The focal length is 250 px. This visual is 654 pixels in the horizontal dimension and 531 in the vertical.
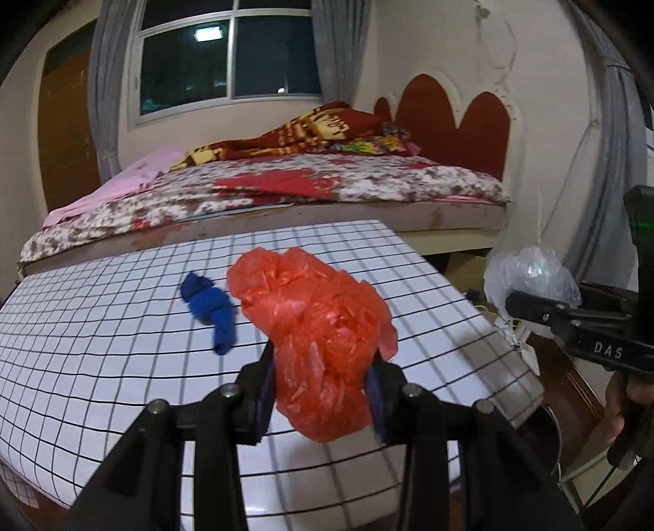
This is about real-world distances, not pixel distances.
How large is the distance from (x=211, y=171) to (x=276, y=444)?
0.934 m

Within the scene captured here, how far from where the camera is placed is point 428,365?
0.808 feet

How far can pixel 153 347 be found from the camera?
262 mm

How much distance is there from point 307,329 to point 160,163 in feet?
5.185

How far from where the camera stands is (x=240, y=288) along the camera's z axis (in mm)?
108

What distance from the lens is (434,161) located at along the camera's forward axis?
1178 mm

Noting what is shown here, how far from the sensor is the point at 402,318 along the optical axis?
31.2 cm

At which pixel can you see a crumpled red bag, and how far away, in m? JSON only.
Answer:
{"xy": [319, 327], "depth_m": 0.096}

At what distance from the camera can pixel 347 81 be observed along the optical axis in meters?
1.550

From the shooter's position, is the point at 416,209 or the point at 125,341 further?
the point at 416,209

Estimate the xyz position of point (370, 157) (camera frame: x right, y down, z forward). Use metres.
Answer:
(0.268, -0.636, 1.194)

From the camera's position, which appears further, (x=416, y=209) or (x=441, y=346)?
(x=416, y=209)

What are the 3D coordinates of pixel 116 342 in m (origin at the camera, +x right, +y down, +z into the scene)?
(-0.287, 0.090, 0.259)

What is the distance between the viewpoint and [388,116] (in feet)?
5.059

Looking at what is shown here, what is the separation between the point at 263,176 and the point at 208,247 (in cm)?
30.5

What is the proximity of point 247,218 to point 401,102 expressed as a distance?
1.487 metres

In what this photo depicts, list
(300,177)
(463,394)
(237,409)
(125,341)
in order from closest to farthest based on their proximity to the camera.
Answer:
(237,409) < (463,394) < (125,341) < (300,177)

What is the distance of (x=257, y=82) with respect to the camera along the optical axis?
1494mm
